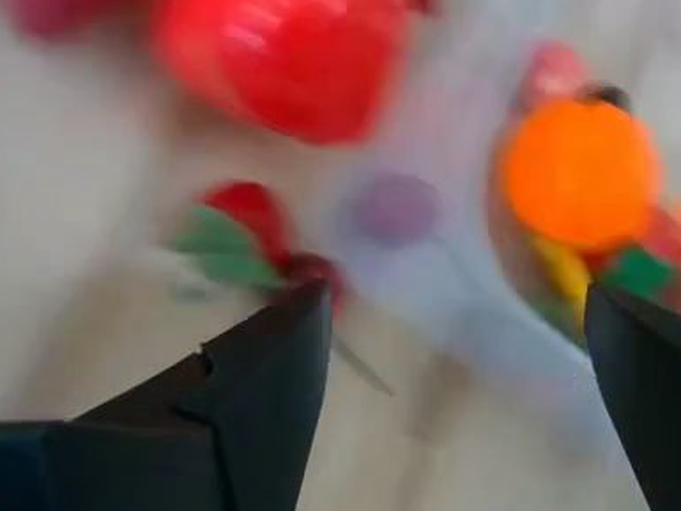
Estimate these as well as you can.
**Question:** Does the orange ball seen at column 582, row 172 sit right of your fingertips? (Y/N)
**Answer:** Y

**Question:** Hey, if I nudge the gripper 4 centimetres forward, are the fingertips going to end up short of the orange ball? (Y/N)
**Answer:** Y

